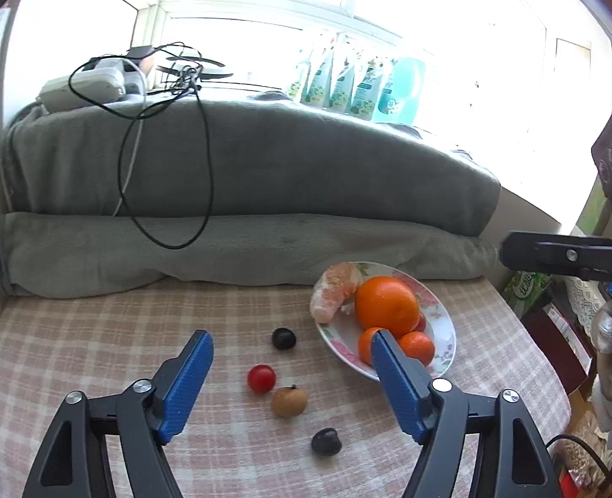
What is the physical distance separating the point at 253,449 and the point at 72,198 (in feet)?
1.107

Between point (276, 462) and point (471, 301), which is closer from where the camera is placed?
point (276, 462)

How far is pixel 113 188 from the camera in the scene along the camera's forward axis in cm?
23.4

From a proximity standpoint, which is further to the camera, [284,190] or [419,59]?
[419,59]

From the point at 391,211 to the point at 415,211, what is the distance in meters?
0.048

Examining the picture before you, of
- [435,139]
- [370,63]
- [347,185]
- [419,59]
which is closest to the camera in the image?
[347,185]

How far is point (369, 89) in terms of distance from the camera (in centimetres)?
60.9

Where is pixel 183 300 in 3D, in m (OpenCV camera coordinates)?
(-0.135, 0.056, 0.261)

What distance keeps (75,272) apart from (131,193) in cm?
11.7

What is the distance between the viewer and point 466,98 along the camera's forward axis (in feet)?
3.468

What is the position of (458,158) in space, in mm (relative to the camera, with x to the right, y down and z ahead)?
(254, -152, 359)

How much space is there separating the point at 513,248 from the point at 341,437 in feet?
0.642

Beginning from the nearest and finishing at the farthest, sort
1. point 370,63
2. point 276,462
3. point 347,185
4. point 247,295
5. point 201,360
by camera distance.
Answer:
1. point 201,360
2. point 276,462
3. point 247,295
4. point 347,185
5. point 370,63

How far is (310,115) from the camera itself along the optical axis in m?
0.264

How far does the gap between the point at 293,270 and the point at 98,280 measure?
0.771 ft

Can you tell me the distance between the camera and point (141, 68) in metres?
0.240

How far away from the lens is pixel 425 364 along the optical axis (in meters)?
0.213

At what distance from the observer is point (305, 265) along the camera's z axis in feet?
1.026

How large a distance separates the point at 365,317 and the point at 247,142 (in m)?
0.222

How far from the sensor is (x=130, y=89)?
0.233m

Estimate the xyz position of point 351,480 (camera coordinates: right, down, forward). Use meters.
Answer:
(0.041, 0.185, 0.145)

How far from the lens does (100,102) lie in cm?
19.4

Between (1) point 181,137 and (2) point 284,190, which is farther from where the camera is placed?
(2) point 284,190
